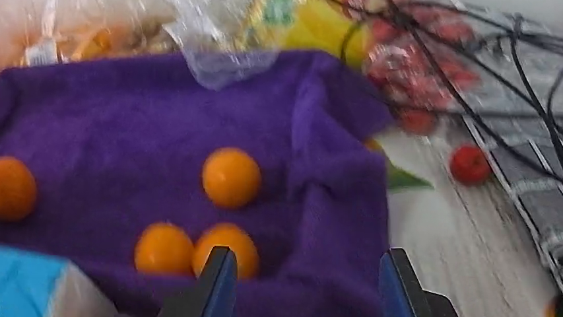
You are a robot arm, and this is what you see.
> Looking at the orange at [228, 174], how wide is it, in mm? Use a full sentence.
A grasp on the orange at [228, 174] requires a jaw opening of about 34 mm.
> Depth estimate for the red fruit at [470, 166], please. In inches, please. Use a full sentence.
The red fruit at [470, 166] has a depth from the camera of 9.8 in.
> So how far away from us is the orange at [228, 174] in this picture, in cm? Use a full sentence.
The distance from the camera to the orange at [228, 174] is 22.8 cm.
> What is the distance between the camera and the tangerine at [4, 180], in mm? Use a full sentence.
Measured from the camera, the tangerine at [4, 180] is 211 mm away.
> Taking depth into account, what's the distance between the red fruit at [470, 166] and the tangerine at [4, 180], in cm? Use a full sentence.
Measured point to point, the red fruit at [470, 166] and the tangerine at [4, 180] are 30.3 cm apart.
